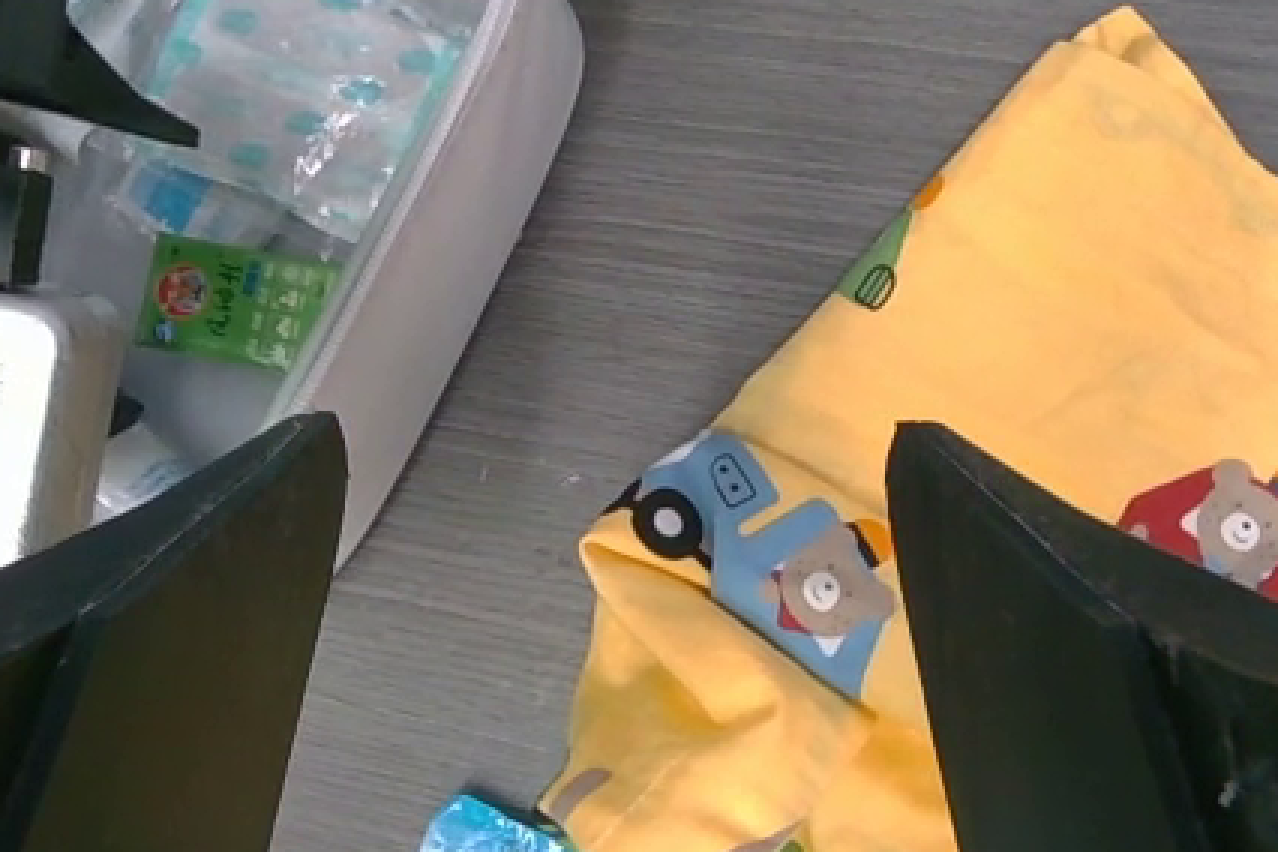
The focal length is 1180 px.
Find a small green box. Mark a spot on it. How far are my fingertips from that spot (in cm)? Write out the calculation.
Where the fingertips would meet: pixel (611, 446), depth ≈ 14.9 cm
Small green box: pixel (229, 304), depth ≈ 33.2 cm
Forward = object depth - fingertip depth = 33.2 - 14.9 = 18.3 cm
Right of the fingertips ≈ -11.0 cm
Down from the fingertips ≈ -1.8 cm
Total distance = sqrt(forward^2 + right^2 + down^2) = sqrt(18.3^2 + (-11.0)^2 + (-1.8)^2) = 21.4 cm
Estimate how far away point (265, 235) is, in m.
0.355
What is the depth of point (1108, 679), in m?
0.083
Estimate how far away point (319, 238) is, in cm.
35.6
